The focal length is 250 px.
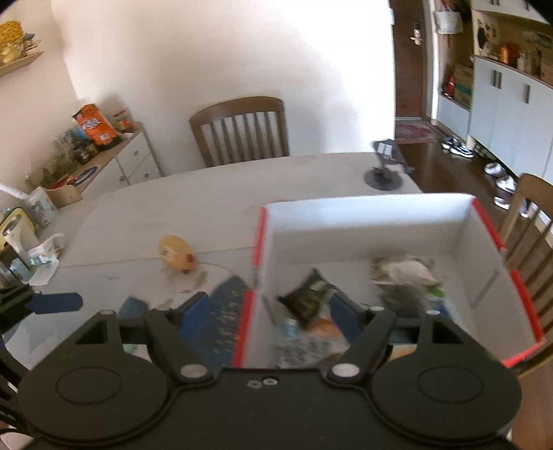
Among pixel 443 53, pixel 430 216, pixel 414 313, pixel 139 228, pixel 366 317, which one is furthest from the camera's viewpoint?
pixel 443 53

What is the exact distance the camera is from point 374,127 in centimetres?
116.0

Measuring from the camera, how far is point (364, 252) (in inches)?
13.41

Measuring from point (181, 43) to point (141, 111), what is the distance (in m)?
0.419

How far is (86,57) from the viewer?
0.830m

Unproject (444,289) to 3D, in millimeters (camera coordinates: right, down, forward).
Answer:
(237, 72, 285)

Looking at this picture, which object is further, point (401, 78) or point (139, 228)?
point (401, 78)

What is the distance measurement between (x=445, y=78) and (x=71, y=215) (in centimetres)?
328.5

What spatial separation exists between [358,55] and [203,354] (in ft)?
4.092

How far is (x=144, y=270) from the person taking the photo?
0.418 metres

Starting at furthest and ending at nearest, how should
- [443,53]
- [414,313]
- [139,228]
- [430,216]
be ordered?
[443,53] → [139,228] → [430,216] → [414,313]

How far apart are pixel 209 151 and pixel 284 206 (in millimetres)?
1042

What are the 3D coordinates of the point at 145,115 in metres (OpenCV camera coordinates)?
(-0.647, -0.627, 1.119)

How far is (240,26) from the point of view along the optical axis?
835mm

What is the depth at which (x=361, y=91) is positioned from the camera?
103.4cm

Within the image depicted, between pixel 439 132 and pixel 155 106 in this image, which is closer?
pixel 155 106

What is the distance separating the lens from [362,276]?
332 millimetres

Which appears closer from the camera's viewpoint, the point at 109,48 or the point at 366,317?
the point at 366,317

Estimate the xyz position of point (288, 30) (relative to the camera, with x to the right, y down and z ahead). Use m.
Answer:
(0.079, -0.887, 0.850)

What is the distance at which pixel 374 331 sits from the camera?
77mm

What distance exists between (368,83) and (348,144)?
345mm

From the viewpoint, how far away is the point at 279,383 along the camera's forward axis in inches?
2.05

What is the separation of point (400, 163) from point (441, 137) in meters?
2.488
